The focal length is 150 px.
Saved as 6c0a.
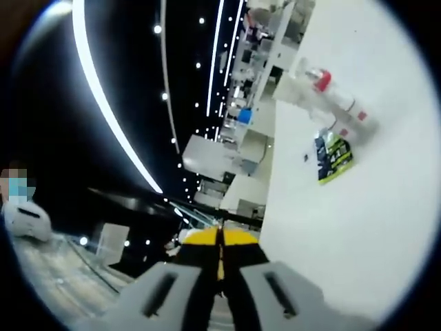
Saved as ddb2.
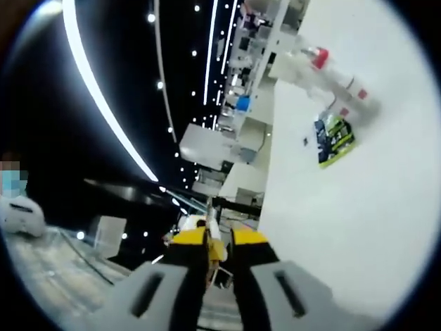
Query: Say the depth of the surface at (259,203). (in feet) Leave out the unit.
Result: 7.3
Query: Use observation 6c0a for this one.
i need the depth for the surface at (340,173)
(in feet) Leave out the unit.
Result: 0.7
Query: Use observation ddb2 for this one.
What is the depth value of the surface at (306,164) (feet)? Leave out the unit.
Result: 1.1
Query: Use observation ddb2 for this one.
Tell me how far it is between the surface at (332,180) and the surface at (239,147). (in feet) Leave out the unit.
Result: 13.6
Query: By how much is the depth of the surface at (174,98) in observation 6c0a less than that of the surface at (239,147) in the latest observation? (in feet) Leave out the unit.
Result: 2.7
